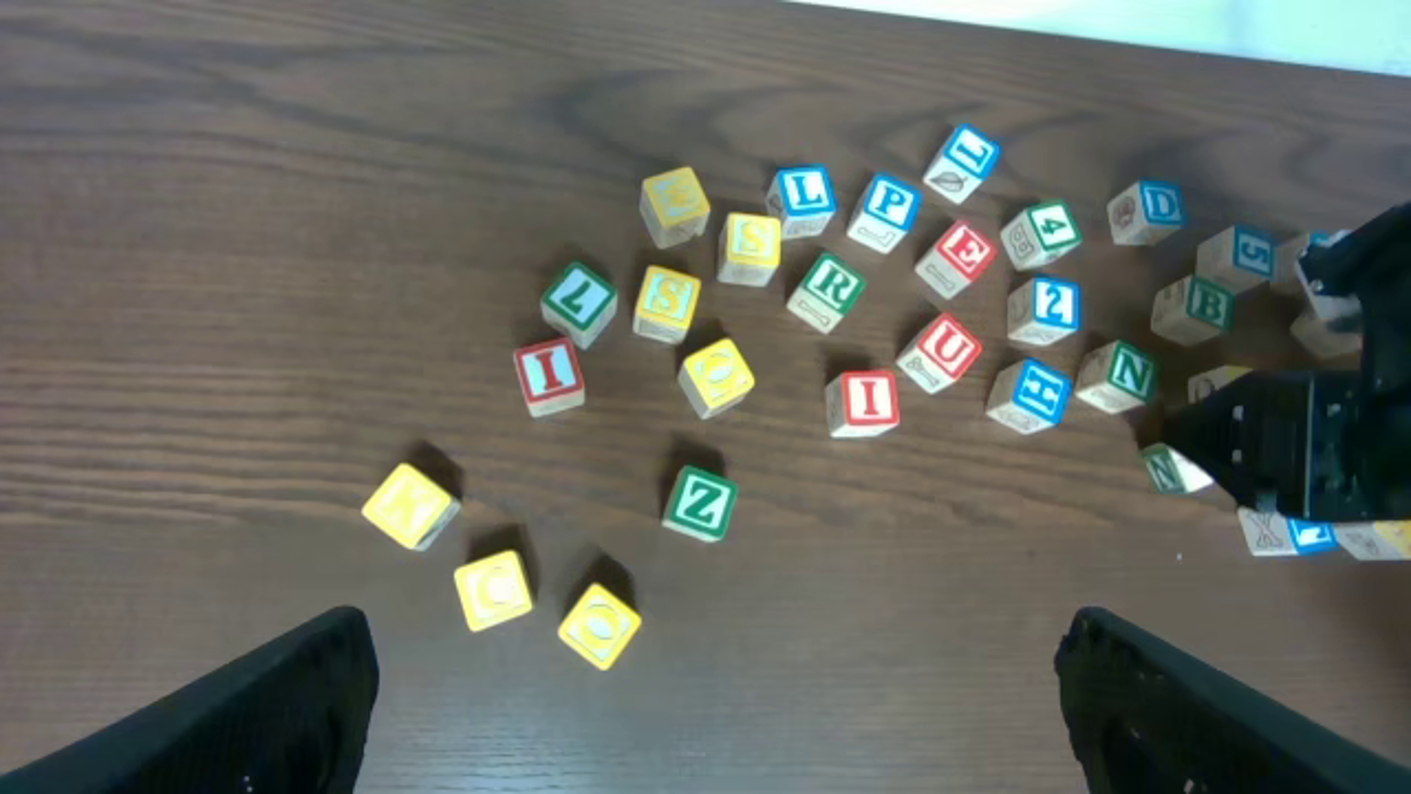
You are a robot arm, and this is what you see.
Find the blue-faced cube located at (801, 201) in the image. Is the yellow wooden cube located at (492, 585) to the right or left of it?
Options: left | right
left
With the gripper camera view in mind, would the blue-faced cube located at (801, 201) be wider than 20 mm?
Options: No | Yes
Yes
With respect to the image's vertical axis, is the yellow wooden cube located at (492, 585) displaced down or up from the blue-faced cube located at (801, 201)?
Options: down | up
down
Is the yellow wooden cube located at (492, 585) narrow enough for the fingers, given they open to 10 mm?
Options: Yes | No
No
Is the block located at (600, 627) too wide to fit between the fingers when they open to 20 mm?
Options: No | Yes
Yes
